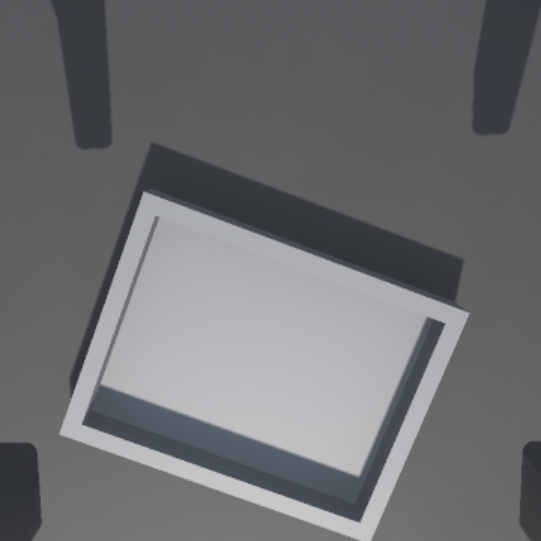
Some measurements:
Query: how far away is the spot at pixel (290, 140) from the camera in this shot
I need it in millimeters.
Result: around 189 mm
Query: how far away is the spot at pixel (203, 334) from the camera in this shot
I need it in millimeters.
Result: around 196 mm
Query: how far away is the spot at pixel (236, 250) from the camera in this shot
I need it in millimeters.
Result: around 192 mm
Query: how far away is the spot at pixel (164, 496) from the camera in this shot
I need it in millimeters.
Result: around 209 mm
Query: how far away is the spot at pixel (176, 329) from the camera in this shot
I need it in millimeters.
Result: around 196 mm
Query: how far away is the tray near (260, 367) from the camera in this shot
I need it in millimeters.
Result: around 199 mm
